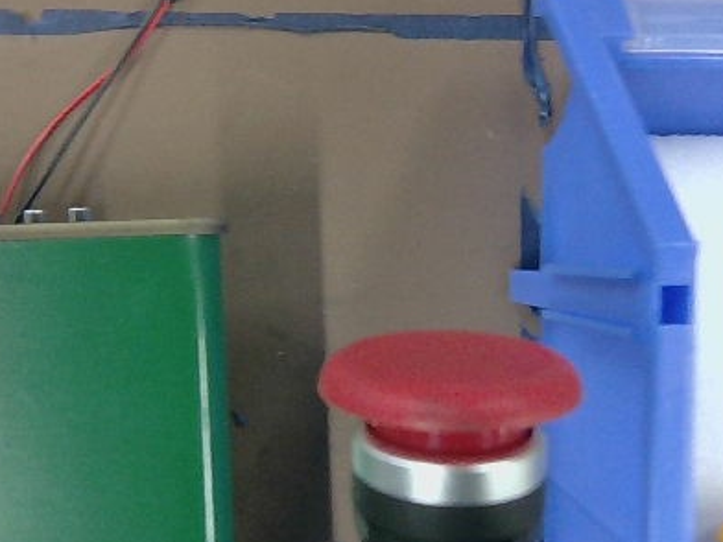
Query: How far is point [482, 279] from the red button located at [450, 397]?
Result: 23.9 cm
Query: Quick one: depth of the red button located at [450, 397]?
Result: 12.4 cm
Query: Which is nearer to the camera, would you say: point [650, 367] or point [550, 507]?
Result: point [650, 367]
Query: For this image, determine the depth of point [63, 435].
Result: 27.3 cm
Query: i need the depth for point [375, 52]
Result: 35.3 cm
